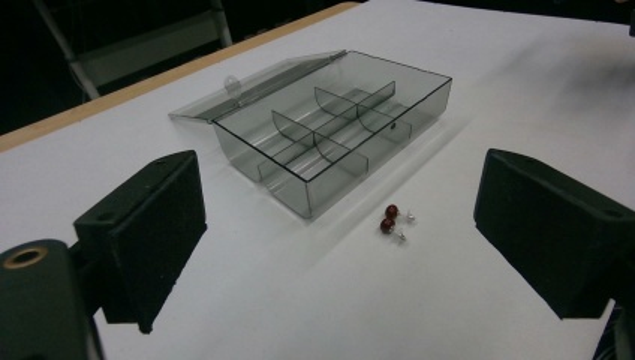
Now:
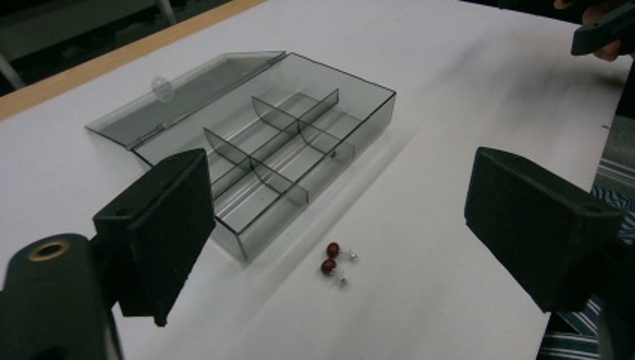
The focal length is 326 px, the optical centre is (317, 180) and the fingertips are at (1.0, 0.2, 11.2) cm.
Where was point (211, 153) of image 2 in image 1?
[276, 135]
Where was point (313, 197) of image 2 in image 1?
[372, 169]
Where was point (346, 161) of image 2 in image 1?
[404, 141]
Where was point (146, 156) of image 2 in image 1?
[226, 126]
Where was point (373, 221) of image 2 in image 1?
[430, 191]
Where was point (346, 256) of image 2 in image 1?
[404, 219]
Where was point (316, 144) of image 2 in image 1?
[374, 128]
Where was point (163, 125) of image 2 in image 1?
[239, 103]
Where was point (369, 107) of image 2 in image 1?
[425, 91]
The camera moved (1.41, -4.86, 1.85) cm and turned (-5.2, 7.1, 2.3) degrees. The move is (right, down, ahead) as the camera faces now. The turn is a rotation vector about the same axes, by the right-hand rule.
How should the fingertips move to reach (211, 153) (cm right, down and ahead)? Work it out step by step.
Same point in image 1: (276, 135)
Lens distortion: small
With the camera's turn undone = (276, 135) rotated by (5.2, -7.1, -2.3) degrees = (231, 105)
Shift in y = 105 − 153 = -48 px
Pixels from centre = 105 − 180 = -75 px
Depth = (focal length × move down − pixels from centre × move ahead) / shift = (326 × (-4.86) − (-75) × 1.85) / (-48) = (-1584.36 − (-138.75)) / (-48) = -1445.61 / (-48) = 30.1 cm
Right of the camera = (x − centre x) × depth / focal length = (211 − 317) × 30.1 / 326 = -9.8 cm
Down from the camera = (y − centre y) × depth / focal length = (153 − 180) × 30.1 / 326 = -2.5 cm
Offset = (right, down, depth) − fingertips = (-9.8, -2.5, 30.1) − (1.0, 0.2, 11.2) = (-10.8, -2.7, 18.9) cm
If I closed now, would that point be between the fingertips? no
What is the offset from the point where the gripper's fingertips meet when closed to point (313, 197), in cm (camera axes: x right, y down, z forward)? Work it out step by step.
Same point in image 1: (372, 169)
Lens distortion: small
With the camera's turn undone = (372, 169) rotated by (5.2, -7.1, -2.3) degrees = (330, 138)
Shift in y = 138 − 197 = -59 px
Pixels from centre = 138 − 180 = -42 px
Depth = (focal length × move down − pixels from centre × move ahead) / shift = (326 × (-4.86) − (-42) × 1.85) / (-59) = (-1584.36 − (-77.7)) / (-59) = -1506.66 / (-59) = 25.5 cm
Right of the camera = (x − centre x) × depth / focal length = (313 − 317) × 25.5 / 326 = -0.3 cm
Down from the camera = (y − centre y) × depth / focal length = (197 − 180) × 25.5 / 326 = 1.3 cm
Offset = (right, down, depth) − fingertips = (-0.3, 1.3, 25.5) − (1.0, 0.2, 11.2) = (-1.3, 1.1, 14.3) cm
If I closed now, would that point be between the fingertips? no
